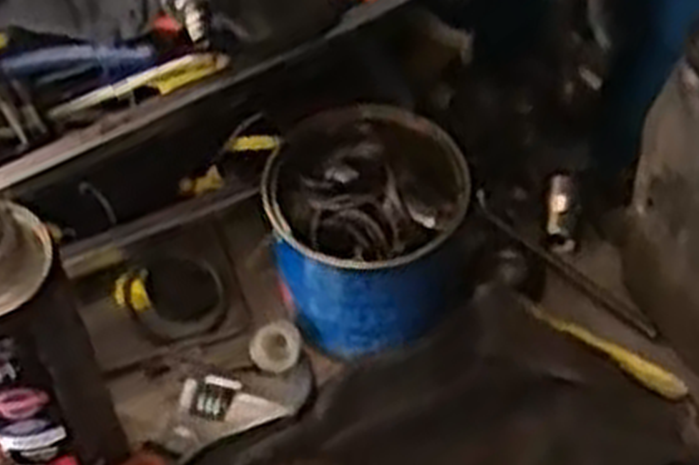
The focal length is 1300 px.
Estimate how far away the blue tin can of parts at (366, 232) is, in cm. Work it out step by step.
Opposite edges: (366, 103), (366, 356)
Actual span ≈ 13.2 cm
Span in the image = 356 - 103 = 253 px
Distance from the camera = focal length * actual span / span in the image = 1300 * 13.2 / 253 = 67.8 cm
